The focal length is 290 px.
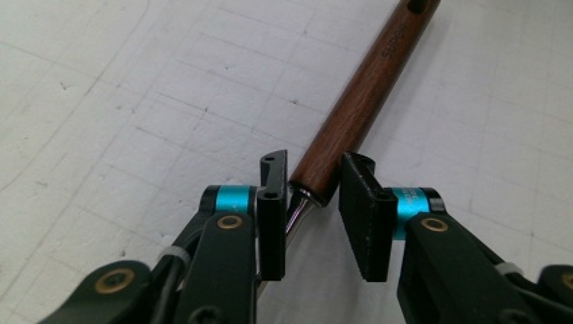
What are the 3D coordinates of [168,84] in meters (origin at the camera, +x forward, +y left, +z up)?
(0.138, 0.056, 0.037)

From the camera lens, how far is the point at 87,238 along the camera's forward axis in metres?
0.112

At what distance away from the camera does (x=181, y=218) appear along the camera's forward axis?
0.115 meters

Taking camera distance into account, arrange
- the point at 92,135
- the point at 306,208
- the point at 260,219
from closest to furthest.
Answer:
the point at 260,219 → the point at 306,208 → the point at 92,135

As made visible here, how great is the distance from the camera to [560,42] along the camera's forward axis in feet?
0.489

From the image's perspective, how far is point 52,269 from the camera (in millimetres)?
108

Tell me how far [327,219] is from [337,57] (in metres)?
0.080

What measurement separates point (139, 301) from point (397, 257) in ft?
0.262

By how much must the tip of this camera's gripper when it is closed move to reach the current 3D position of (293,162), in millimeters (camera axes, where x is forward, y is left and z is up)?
(11, 7, 7)

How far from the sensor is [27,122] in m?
0.130

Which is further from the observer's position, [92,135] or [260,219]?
[92,135]

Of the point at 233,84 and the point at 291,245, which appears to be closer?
the point at 291,245

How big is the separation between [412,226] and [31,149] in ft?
0.498

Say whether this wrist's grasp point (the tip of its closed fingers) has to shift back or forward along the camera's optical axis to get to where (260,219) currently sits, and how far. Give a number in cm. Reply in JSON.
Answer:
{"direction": "back", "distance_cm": 4.3}

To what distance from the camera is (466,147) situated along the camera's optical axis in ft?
0.418

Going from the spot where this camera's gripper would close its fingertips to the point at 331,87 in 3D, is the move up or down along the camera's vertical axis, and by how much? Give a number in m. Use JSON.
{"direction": "up", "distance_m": 0.043}

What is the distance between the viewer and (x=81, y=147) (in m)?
0.126

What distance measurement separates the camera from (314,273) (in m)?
0.108

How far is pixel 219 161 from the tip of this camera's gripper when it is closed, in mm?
40

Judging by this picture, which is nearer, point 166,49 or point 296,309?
point 296,309

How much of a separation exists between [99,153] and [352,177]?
107mm

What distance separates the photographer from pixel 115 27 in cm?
15.0

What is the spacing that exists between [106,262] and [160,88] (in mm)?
78

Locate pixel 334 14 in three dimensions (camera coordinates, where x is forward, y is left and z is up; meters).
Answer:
(0.155, -0.025, 0.078)

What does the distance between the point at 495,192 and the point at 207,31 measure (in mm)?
153

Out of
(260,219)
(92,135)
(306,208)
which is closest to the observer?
(260,219)

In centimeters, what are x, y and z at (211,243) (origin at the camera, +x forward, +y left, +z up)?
(5.9, 1.5, -1.6)
